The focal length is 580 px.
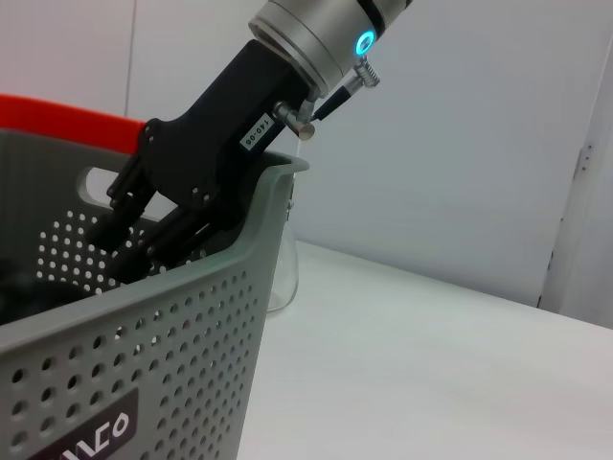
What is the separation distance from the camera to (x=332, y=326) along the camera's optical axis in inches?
24.37

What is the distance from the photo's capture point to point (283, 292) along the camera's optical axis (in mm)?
648

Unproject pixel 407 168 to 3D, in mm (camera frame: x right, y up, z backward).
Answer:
(160, 99, -874)

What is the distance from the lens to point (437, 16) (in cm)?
82.3

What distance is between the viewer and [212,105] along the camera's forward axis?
324 mm

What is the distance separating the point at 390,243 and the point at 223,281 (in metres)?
0.66

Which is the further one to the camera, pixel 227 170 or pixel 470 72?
pixel 470 72

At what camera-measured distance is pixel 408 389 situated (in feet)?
1.67

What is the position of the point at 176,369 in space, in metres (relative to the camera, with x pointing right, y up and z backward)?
(-0.051, -0.056, -0.243)

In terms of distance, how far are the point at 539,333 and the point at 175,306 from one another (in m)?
0.59

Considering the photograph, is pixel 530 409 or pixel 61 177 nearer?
pixel 61 177

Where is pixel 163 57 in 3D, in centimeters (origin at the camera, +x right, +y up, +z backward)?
(-17.5, 22.5, -74.9)

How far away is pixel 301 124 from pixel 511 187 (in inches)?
23.03

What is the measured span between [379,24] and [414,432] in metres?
0.29

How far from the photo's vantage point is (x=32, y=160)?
414mm

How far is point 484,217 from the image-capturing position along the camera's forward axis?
0.85 meters

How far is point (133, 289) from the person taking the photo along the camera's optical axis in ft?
0.65

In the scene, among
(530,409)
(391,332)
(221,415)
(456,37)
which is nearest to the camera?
(221,415)

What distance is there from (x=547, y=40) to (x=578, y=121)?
4.53 inches

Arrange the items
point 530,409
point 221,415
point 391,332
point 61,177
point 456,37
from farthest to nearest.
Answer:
point 456,37 → point 391,332 → point 530,409 → point 61,177 → point 221,415

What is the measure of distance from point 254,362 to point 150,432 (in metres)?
0.10

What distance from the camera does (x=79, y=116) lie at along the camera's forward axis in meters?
0.40

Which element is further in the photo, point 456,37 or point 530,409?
point 456,37
